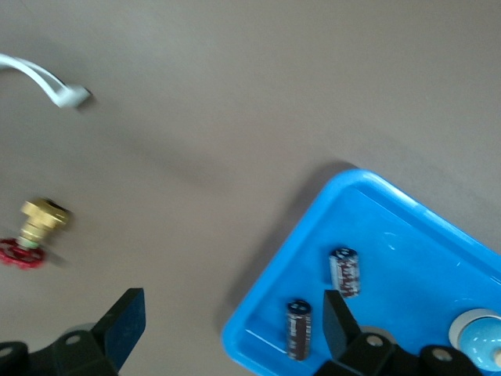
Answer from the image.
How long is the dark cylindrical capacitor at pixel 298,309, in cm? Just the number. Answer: 6.6
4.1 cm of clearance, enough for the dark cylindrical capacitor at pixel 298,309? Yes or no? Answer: yes
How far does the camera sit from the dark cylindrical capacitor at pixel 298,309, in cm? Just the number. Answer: 34.1
